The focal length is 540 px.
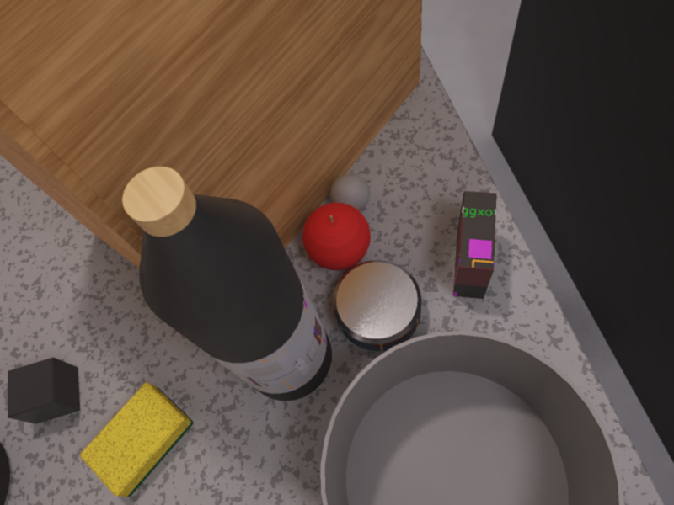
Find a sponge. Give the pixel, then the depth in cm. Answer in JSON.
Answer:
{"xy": [136, 440], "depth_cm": 48.8}

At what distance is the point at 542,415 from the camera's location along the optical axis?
0.464 meters

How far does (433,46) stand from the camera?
1674mm

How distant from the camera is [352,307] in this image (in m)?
0.508

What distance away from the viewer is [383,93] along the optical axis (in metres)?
0.589

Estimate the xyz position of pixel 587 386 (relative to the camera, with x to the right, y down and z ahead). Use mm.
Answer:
(227, 122, 486)

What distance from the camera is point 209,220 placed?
276mm

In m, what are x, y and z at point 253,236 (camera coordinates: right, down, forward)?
(-0.047, -0.009, 0.302)

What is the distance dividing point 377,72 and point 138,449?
429 millimetres

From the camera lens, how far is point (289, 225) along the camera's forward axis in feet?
1.844

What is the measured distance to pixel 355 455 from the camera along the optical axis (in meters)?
0.481

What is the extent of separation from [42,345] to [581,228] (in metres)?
1.051

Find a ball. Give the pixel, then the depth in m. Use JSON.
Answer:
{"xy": [350, 191], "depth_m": 0.556}

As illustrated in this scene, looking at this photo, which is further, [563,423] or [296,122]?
[296,122]

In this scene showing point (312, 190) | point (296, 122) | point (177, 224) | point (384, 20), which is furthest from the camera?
point (312, 190)

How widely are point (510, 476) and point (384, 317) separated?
6.80 inches

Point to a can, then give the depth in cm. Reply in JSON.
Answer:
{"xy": [377, 305], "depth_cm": 50.6}

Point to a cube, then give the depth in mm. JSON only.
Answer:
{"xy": [43, 390], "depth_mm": 500}

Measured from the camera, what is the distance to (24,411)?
49.4 centimetres

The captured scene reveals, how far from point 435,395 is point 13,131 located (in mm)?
391

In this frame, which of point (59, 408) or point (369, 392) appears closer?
point (369, 392)
